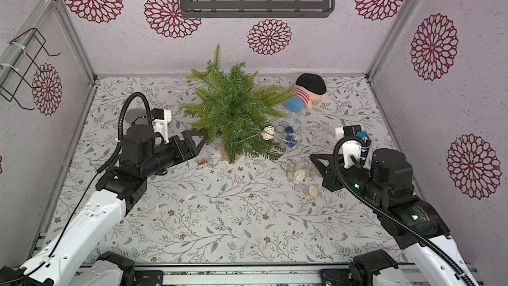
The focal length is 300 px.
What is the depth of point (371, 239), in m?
0.83
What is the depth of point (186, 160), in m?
0.69
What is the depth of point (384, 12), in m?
1.07
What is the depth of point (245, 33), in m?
1.14
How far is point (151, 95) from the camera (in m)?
1.18
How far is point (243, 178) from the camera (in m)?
0.95
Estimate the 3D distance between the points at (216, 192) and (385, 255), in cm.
46.8
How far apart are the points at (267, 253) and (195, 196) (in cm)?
26.2
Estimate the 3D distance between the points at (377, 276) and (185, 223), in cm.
49.3
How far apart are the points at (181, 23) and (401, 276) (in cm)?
96.5
